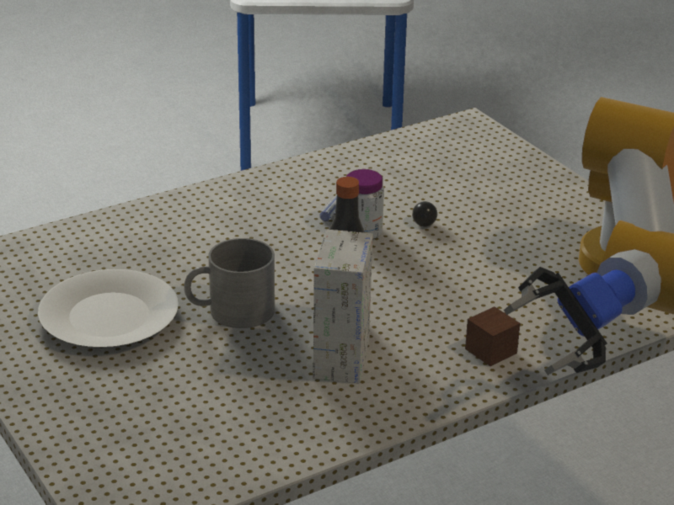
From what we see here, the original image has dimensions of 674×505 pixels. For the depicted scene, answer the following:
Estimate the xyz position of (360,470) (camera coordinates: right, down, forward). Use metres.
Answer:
(0.029, 0.271, 1.780)

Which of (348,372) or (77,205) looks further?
(77,205)

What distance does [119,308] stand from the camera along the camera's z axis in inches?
79.96

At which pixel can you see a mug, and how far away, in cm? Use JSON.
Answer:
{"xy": [238, 289], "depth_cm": 196.6}

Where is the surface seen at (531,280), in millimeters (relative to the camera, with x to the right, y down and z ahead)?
(240, 35, 1774)

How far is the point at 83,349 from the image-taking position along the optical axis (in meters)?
1.952

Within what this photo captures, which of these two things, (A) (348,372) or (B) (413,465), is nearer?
(A) (348,372)

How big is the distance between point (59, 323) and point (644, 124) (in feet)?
2.783

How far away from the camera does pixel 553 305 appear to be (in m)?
2.061

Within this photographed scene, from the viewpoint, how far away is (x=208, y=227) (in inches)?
87.88

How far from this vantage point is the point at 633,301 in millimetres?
1851

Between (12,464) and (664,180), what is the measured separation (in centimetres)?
136.9

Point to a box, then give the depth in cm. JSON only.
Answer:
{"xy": [342, 305], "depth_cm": 183.5}

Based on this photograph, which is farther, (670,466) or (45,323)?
(670,466)

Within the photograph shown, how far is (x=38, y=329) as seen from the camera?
1.991m

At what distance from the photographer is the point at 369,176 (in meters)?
2.178

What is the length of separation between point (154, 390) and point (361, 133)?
2.044 m

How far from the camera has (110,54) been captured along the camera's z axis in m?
4.245

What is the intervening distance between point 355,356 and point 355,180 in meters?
0.232
